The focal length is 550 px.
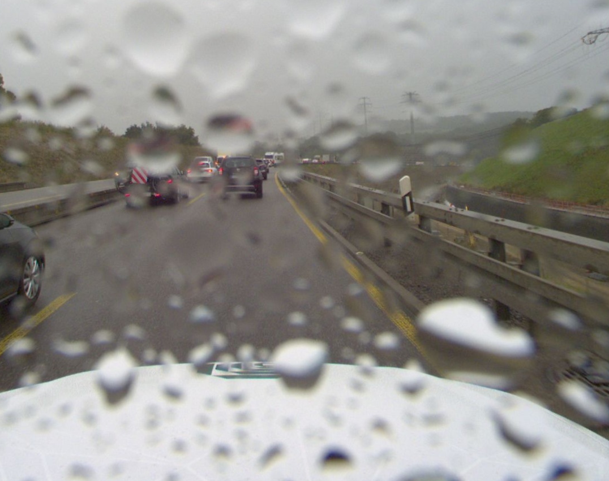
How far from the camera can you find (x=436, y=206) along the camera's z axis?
6.90m

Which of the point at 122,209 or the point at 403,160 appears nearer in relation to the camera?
the point at 403,160

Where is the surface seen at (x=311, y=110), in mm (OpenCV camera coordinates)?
(252, -7353, 31029)

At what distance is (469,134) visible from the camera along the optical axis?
20.6 feet

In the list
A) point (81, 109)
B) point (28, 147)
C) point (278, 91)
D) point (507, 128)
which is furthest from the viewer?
point (28, 147)

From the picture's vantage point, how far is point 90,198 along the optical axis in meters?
16.2

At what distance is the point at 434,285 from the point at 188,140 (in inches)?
462

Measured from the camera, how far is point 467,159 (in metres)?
6.80

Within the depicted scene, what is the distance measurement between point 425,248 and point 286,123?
84.4 ft

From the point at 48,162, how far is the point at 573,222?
239 ft

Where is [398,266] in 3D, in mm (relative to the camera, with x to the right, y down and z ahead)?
(1110, 287, 7119)

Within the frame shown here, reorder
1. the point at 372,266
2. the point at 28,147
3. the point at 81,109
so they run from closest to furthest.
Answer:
the point at 372,266 < the point at 81,109 < the point at 28,147

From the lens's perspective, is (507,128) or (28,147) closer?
(507,128)

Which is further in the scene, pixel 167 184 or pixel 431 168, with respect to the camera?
pixel 167 184

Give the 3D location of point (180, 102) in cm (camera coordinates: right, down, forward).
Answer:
(-391, -424, 1638)

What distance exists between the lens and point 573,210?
8569 centimetres

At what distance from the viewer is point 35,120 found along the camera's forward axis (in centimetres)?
6316

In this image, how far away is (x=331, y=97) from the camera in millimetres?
30755

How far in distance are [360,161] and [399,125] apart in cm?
67

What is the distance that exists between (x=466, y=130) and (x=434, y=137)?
1.17ft

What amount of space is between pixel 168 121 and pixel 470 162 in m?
12.3

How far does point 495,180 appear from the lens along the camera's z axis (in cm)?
673

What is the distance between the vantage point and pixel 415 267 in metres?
7.00
